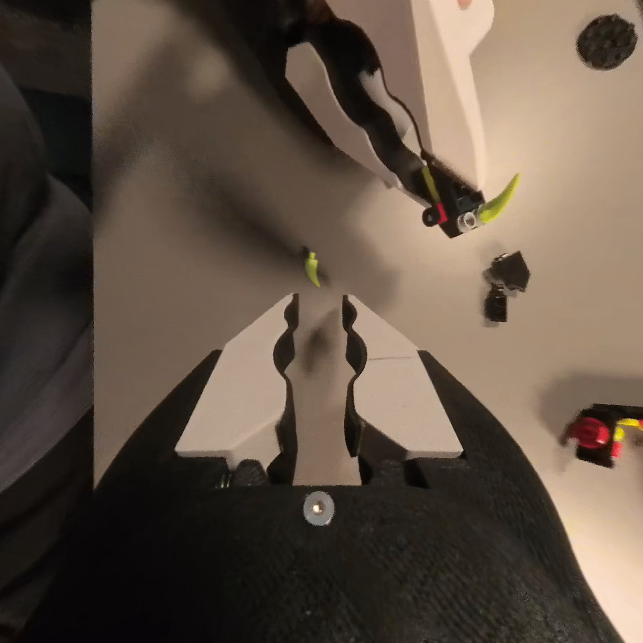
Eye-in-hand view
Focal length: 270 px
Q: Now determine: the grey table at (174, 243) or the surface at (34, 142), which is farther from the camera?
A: surface at (34, 142)
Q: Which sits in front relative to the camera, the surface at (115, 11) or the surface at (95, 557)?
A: surface at (95, 557)
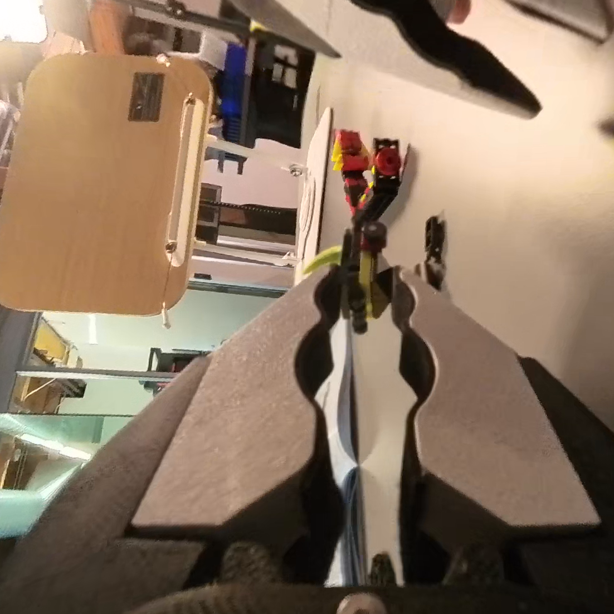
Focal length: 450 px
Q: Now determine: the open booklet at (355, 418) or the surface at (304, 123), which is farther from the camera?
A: surface at (304, 123)
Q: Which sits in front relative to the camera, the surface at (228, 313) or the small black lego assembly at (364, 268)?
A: small black lego assembly at (364, 268)
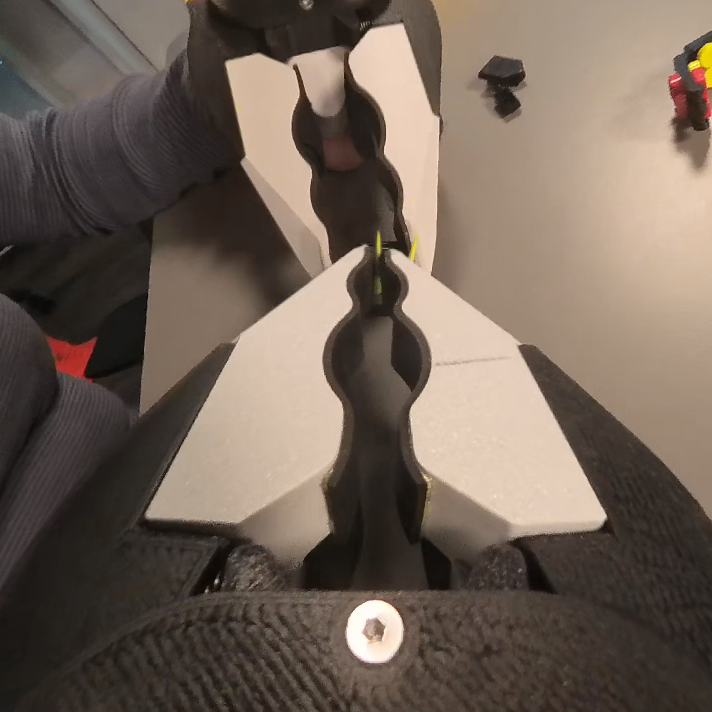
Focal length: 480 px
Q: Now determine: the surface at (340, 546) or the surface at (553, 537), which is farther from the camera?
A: surface at (340, 546)
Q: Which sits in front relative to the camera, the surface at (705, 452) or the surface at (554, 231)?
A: surface at (705, 452)
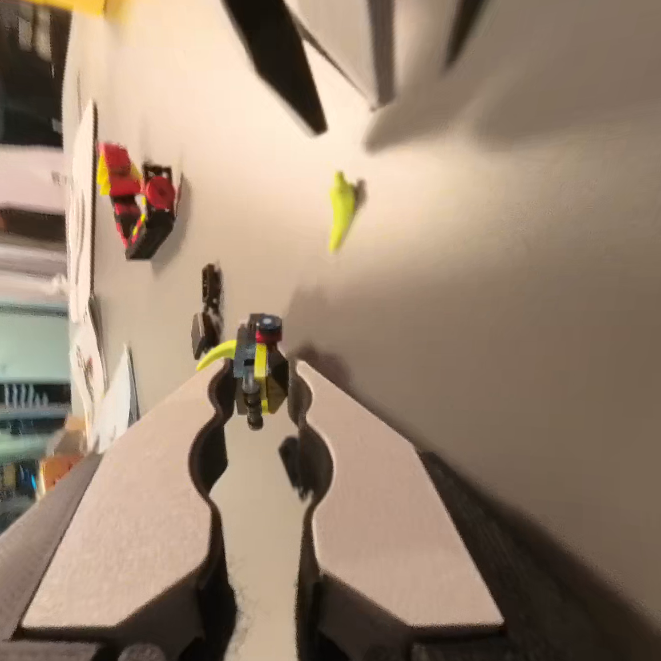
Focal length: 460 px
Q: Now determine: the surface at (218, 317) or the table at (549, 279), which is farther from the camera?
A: surface at (218, 317)
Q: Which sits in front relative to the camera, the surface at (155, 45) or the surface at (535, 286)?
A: surface at (535, 286)
